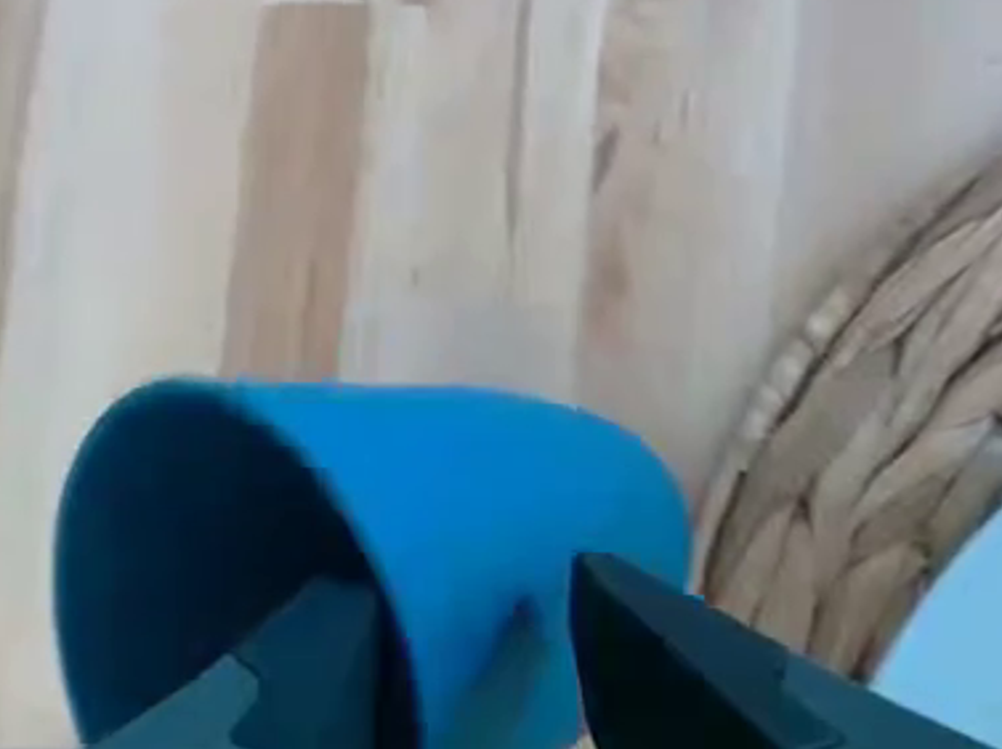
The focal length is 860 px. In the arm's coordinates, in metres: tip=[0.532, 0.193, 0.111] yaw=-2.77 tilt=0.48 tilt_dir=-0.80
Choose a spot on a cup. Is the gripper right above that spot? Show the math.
Cup: at (474, 529)
Where the gripper would land: (492, 593)
Gap right in the image ≈ -0.002 m
Gap up in the image ≈ 0.008 m
Image right, in the arm's axes = (cos(yaw), sin(yaw)) = (cos(-2.77), sin(-2.77)) = (-0.932, -0.363)
Image up, in the arm's axes = (-sin(yaw), cos(yaw)) = (0.363, -0.932)
Move = gap right * image right + gap up * image up = -0.002 * (-0.932, -0.363) + 0.008 * (0.363, -0.932) = (0.005, -0.007) m
Goal = tip + move = (0.532, 0.193) + (0.005, -0.007) = (0.537, 0.186) m
Length of the move = sqrt(0.005^2 + (-0.007)^2) = 0.009 m
Lined up (within 0.02 m)? 0.009 < 0.02, so yes
